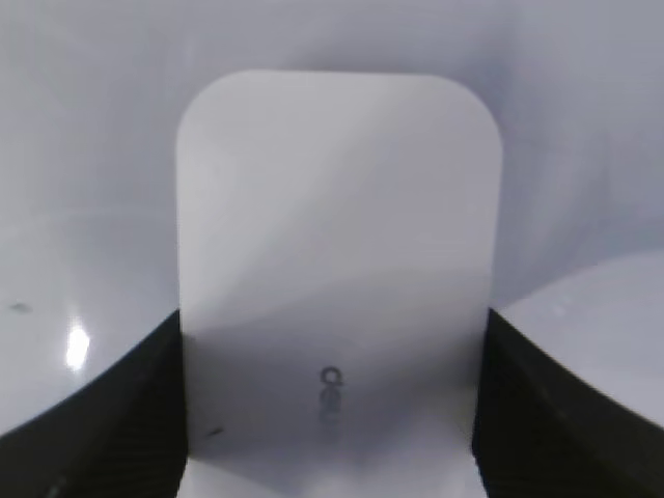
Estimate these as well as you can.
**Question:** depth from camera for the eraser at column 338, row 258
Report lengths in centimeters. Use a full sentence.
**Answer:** Looking through the camera, the eraser at column 338, row 258 is about 9.7 centimetres away.

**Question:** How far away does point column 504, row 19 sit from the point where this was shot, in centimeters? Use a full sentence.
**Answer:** Along the camera's viewing axis, point column 504, row 19 is 12.0 centimetres out.

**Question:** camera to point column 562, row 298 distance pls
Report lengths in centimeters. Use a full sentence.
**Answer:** Seen from the camera, point column 562, row 298 lies at a depth of 14.2 centimetres.

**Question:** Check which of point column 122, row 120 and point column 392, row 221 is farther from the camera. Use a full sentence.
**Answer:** Comparing point column 122, row 120 with point column 392, row 221, the object at greater depth is point column 122, row 120.

